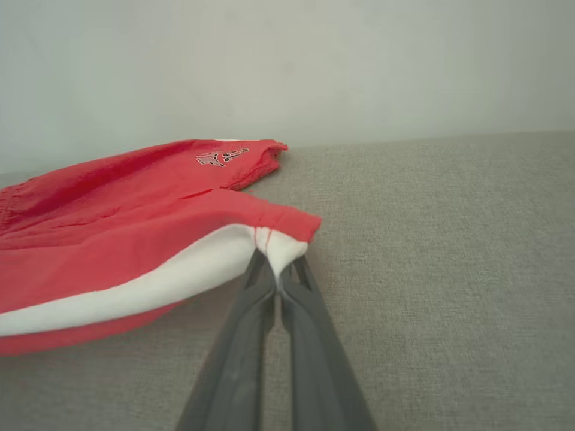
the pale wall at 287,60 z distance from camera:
42.6 cm.
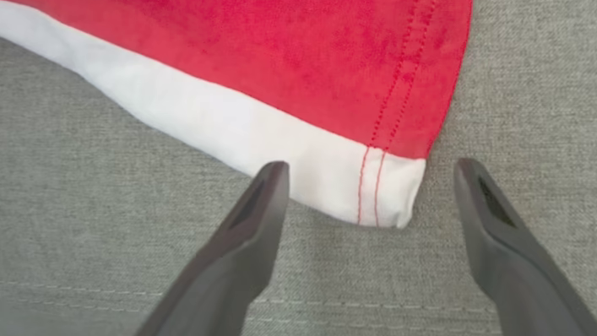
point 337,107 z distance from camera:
12.8 cm.
